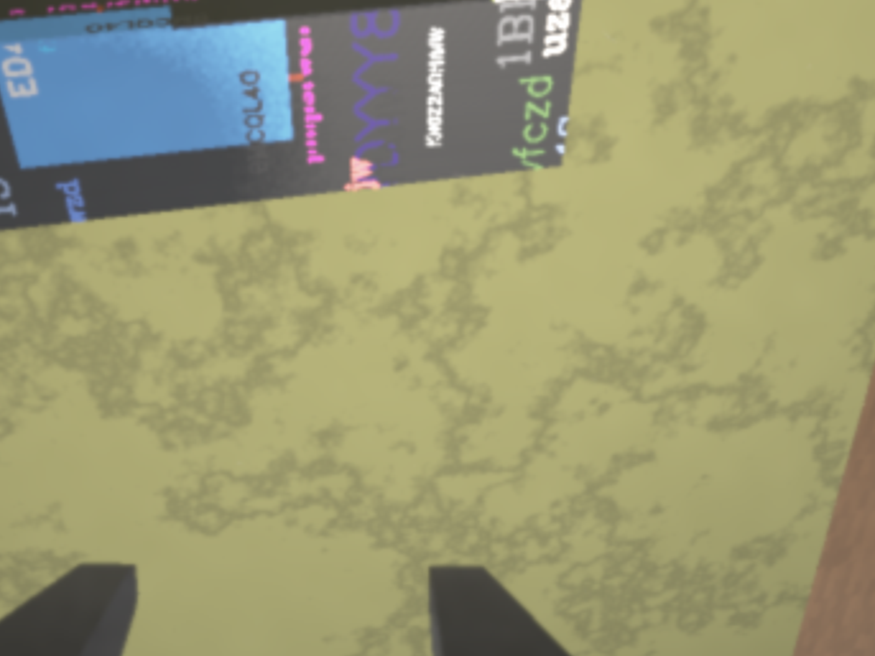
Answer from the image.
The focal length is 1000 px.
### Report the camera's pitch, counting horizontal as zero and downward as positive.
approximately 48 degrees

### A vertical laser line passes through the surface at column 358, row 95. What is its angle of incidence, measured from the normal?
approximately 0 degrees

